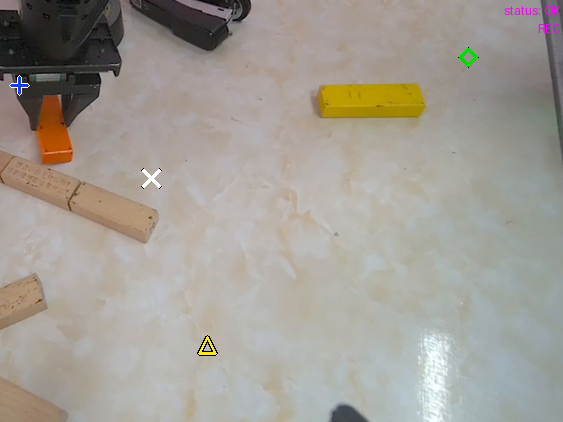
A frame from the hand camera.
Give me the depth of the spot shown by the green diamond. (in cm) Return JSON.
{"value_cm": 51.7}

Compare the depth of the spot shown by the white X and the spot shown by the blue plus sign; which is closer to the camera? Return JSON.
{"value": "spot shown by the blue plus sign"}

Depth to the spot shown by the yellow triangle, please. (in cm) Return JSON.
{"value_cm": 30.9}

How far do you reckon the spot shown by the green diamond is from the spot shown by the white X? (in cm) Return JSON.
{"value_cm": 35.5}

